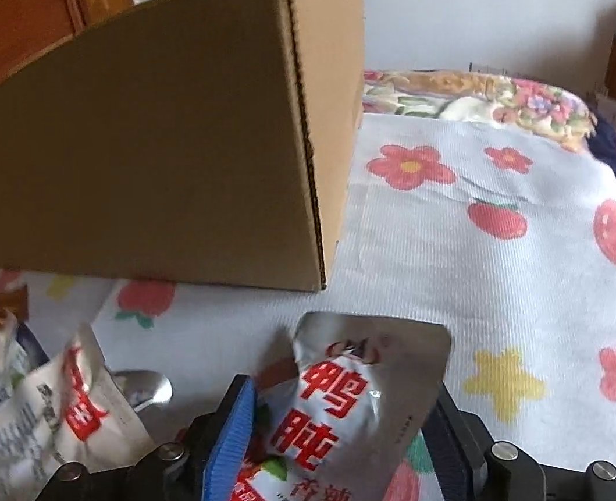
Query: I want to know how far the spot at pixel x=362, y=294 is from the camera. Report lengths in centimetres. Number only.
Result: 15
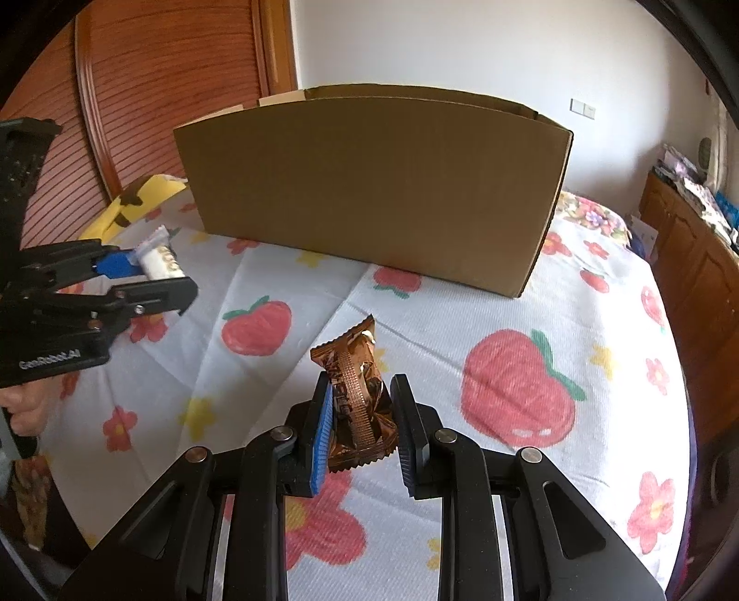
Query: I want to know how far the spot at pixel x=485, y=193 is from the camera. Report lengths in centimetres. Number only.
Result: 14
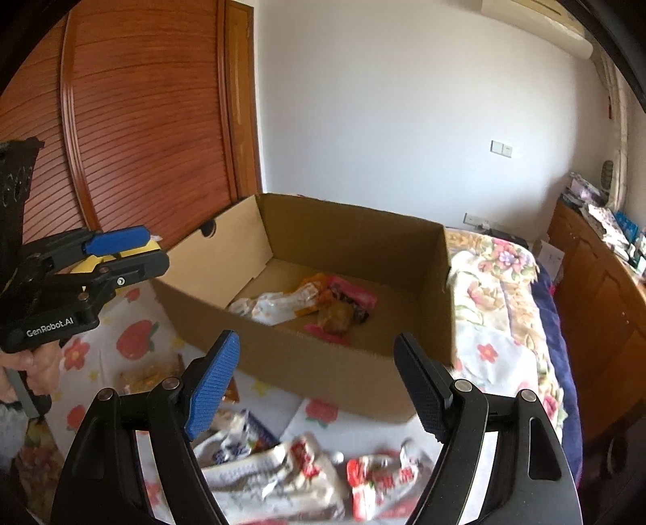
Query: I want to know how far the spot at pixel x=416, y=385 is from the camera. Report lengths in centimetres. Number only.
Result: 8
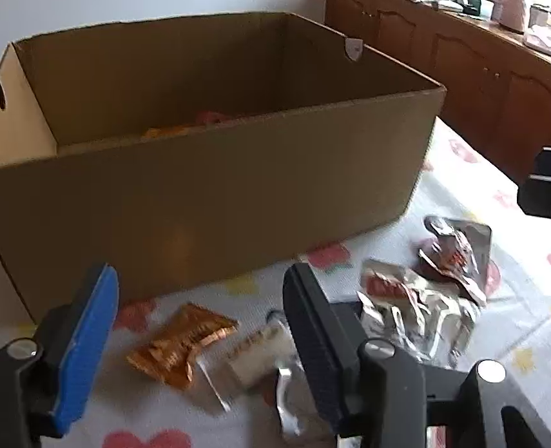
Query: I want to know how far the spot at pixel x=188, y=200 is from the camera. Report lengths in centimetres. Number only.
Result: 20
